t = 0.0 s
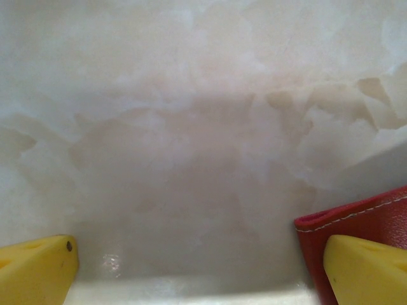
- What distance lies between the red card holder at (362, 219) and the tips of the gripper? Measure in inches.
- Around 2.4 inches
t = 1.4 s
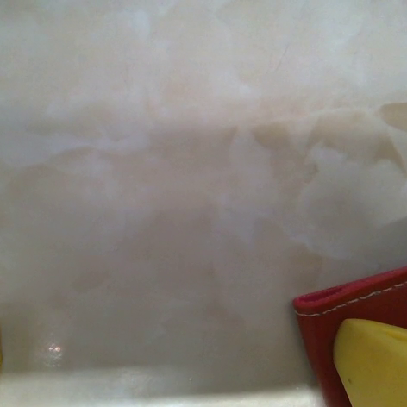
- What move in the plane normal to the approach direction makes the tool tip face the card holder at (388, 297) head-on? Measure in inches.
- Right by 2.4 inches, up by 0.4 inches
